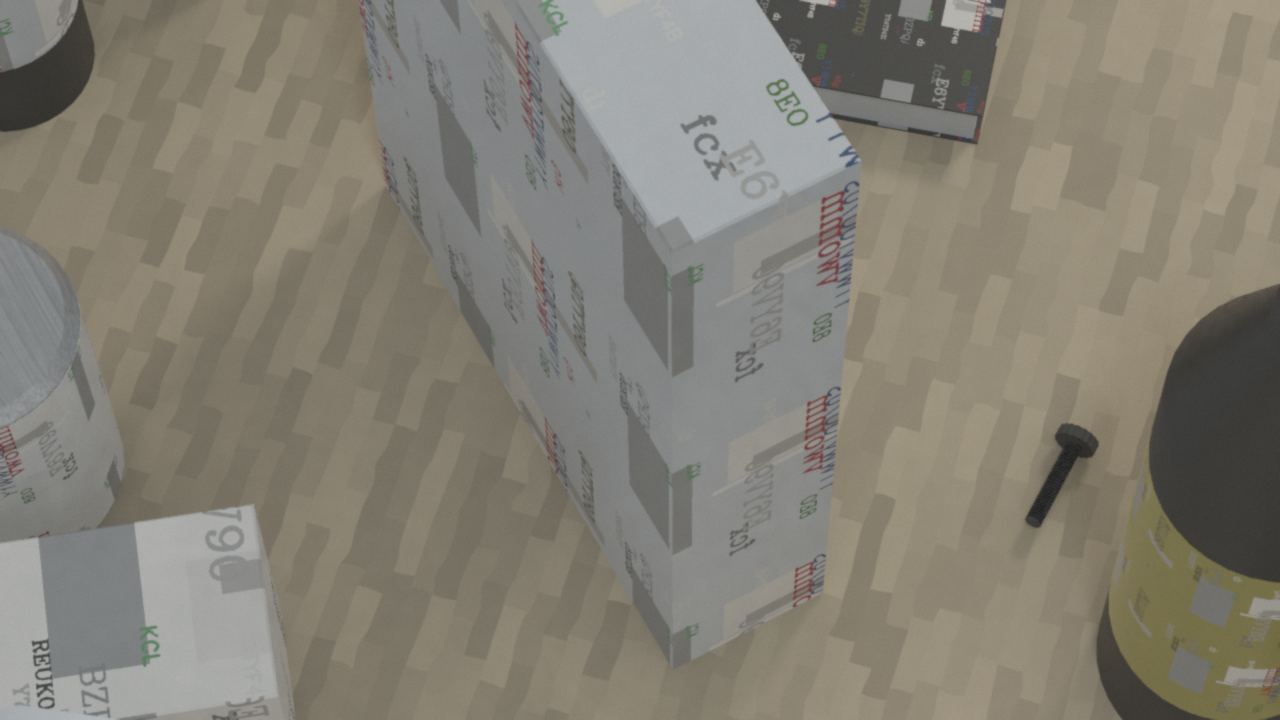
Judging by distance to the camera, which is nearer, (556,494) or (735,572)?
(735,572)

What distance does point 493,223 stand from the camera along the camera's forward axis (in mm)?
1136

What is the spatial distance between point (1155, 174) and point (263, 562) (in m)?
0.352

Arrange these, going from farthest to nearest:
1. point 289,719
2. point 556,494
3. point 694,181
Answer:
1. point 556,494
2. point 289,719
3. point 694,181

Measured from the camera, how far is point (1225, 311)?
102.8 cm

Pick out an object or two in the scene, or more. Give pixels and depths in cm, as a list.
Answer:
- box (641, 273): 98.2 cm

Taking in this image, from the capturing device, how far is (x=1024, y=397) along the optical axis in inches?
48.91

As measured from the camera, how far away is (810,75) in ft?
4.184

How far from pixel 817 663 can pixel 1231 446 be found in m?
0.230

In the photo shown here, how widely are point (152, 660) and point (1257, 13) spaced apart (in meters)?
0.468

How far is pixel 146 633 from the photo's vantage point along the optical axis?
110.9 cm

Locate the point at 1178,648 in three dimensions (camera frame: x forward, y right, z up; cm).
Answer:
(111.4, 16.2, -8.7)

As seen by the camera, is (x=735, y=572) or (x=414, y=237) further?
(x=414, y=237)

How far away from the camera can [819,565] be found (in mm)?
1188

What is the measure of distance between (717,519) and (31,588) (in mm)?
208

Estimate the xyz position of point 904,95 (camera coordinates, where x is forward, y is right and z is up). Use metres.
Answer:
(1.271, 0.091, 0.091)

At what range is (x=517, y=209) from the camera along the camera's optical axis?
3.586 feet

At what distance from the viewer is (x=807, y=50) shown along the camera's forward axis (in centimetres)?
128.0
